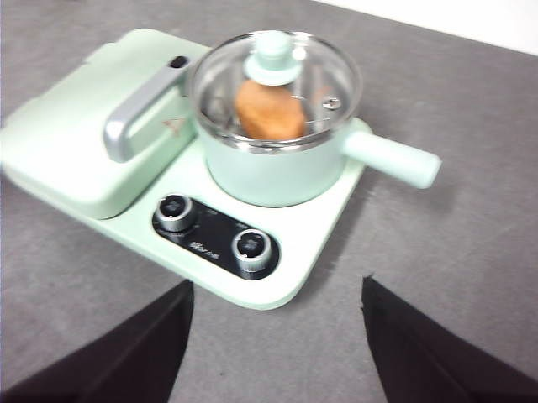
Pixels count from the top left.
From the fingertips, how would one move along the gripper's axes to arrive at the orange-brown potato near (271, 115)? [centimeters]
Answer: 0.4 centimeters to the left; 2.0 centimeters up; 24.1 centimeters forward.
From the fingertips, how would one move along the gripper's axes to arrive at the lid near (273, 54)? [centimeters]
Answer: 0.2 centimeters to the left; 7.1 centimeters up; 23.3 centimeters forward.
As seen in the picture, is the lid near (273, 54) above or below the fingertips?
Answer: Above.
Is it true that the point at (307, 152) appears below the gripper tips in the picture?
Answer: No.
